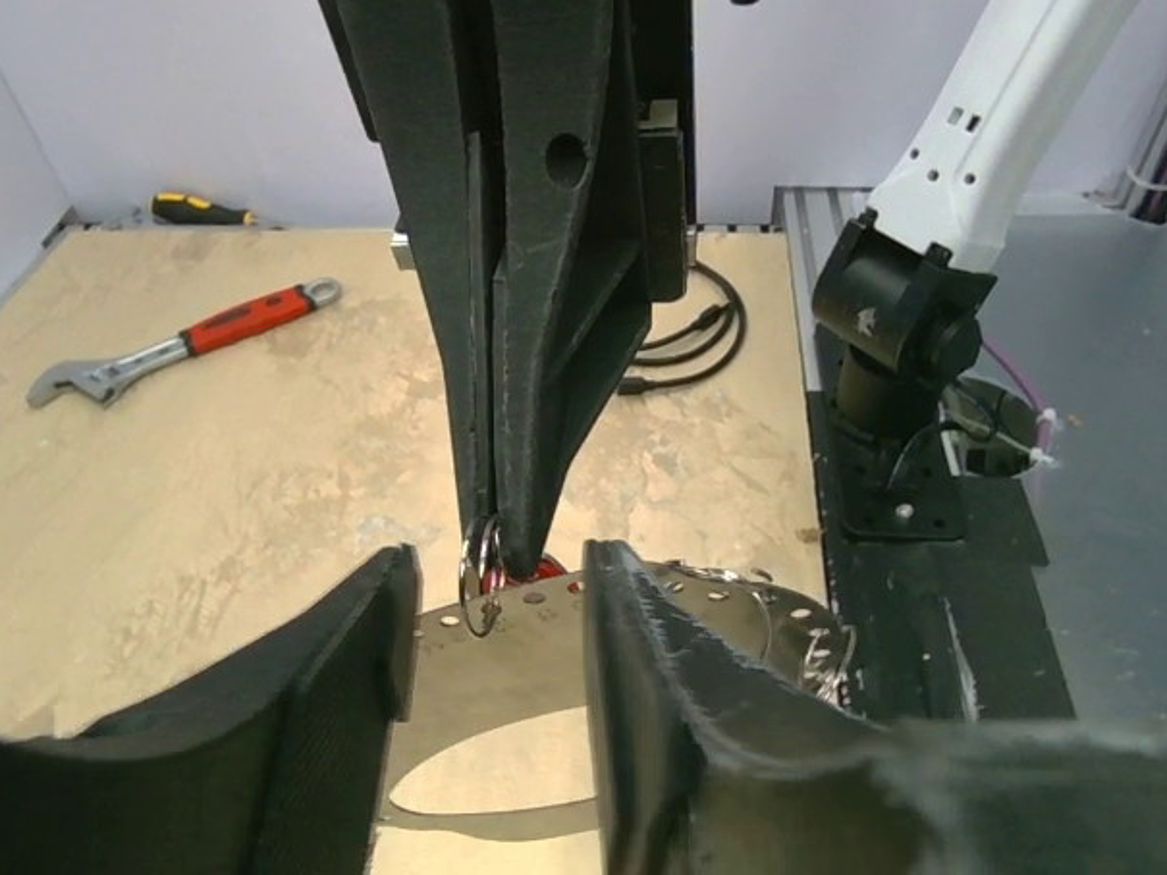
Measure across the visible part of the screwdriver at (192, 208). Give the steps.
True size: about 8.8 cm
Opposite edges: (151, 208), (236, 208)
Size in the image = 236 - 151 = 85 px
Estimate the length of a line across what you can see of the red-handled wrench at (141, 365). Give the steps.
True size: about 25.1 cm
Opposite edges: (28, 402), (334, 302)
Size in the image = sqrt((334 - 28)^2 + (402 - 302)^2) = 322 px
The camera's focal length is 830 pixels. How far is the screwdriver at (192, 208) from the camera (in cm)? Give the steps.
Distance = focal length * true size / size in the image = 830 * 8.8 / 85 = 85.9 cm
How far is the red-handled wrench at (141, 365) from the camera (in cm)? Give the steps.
Distance = focal length * true size / size in the image = 830 * 25.1 / 322 = 64.7 cm
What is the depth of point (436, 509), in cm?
54.3
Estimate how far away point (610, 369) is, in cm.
19.6
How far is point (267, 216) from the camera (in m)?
0.870
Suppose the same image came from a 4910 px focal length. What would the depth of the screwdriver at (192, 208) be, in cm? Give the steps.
Distance = focal length * true size / size in the image = 4910 * 8.8 / 85 = 508.3 cm
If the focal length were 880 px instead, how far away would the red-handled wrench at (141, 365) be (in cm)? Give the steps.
Distance = focal length * true size / size in the image = 880 * 25.1 / 322 = 68.6 cm
